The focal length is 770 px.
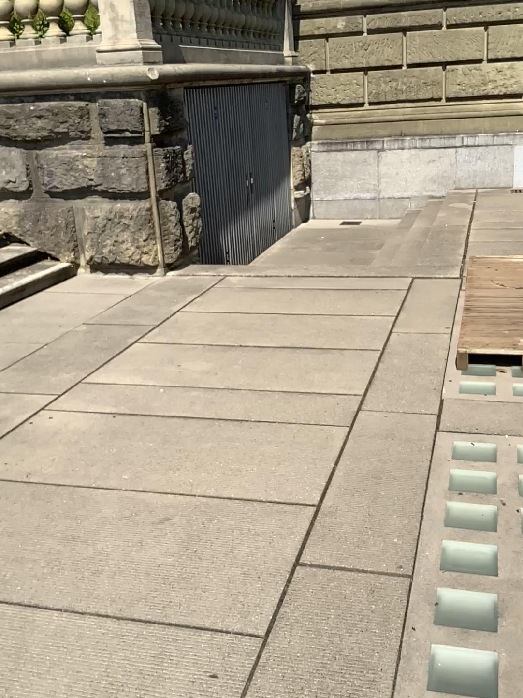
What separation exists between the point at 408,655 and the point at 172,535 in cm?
99

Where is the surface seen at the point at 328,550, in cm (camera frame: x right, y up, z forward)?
(23, -70, 272)

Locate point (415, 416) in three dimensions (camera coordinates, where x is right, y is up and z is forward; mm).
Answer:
(746, -326, 3727)

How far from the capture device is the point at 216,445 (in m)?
3.55

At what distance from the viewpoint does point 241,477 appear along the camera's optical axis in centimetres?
323

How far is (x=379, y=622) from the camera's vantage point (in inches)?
92.4

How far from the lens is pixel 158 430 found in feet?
12.3

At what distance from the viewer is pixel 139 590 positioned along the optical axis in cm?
256

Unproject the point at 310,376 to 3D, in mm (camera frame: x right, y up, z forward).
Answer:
(275, -153, 4318)

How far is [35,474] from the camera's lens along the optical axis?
3403 millimetres

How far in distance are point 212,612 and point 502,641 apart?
0.87 metres

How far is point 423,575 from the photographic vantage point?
2547mm

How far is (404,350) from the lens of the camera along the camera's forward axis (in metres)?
4.63

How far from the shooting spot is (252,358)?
4.70m
